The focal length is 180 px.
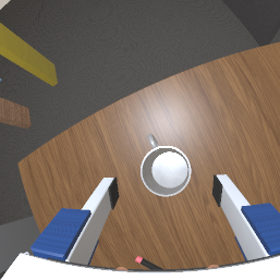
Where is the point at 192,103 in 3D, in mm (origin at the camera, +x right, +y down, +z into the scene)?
(119, -87, 409)

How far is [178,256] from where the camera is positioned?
365 millimetres

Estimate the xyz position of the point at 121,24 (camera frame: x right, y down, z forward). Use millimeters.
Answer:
(-226, -1179, 1638)

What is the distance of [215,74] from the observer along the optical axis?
0.407m

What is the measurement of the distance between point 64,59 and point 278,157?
6.557 feet

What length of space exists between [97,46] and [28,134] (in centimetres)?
111.6

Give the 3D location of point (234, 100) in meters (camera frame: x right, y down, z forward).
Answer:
(0.219, -0.097, 0.387)

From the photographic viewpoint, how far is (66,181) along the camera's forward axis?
1.498ft

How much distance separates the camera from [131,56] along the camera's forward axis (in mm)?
1544

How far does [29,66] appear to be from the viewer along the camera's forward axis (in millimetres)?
1305

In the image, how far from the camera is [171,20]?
1.521 metres

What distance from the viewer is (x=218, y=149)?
0.381 metres

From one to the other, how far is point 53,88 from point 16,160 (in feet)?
2.848

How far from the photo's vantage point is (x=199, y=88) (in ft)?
1.346

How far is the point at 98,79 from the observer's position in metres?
1.582

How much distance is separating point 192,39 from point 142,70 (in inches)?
21.03
